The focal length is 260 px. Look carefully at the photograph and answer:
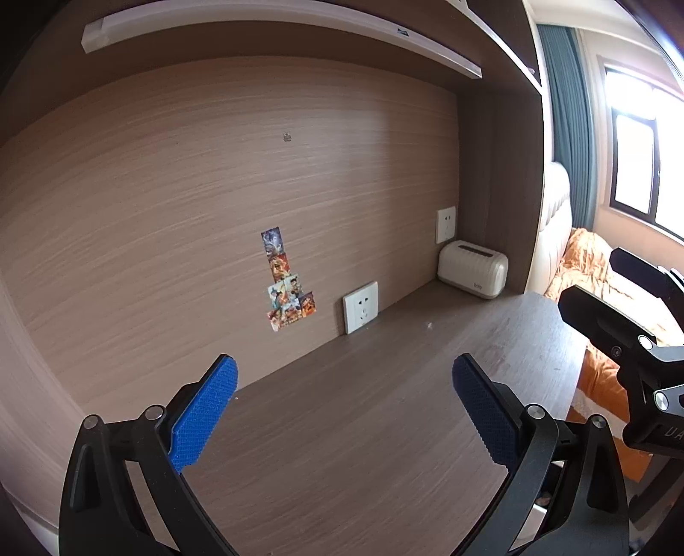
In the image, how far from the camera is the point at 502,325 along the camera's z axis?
0.475 metres

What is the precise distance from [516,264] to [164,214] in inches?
28.00

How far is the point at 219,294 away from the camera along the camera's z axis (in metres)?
0.329

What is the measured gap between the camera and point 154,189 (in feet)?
0.748

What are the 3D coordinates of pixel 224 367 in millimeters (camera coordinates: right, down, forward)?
(-48, 33, 96)

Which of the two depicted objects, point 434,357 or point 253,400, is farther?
point 434,357

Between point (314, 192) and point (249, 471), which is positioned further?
point (314, 192)

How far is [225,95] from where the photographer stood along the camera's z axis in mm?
233

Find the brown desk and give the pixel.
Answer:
(342, 449)

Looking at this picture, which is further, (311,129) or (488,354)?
(488,354)

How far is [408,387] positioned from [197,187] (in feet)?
1.339

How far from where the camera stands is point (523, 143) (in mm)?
416

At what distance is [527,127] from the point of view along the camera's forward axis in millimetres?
388

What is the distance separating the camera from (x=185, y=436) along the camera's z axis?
0.062m

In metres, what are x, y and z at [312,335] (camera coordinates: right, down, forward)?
(-0.053, 0.087, 0.466)

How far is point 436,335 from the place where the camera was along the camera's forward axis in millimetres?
482

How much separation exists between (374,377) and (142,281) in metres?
0.368

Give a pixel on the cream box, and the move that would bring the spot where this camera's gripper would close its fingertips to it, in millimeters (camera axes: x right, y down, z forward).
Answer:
[473,273], offset (305, -66, 428)

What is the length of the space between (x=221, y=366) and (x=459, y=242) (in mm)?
664
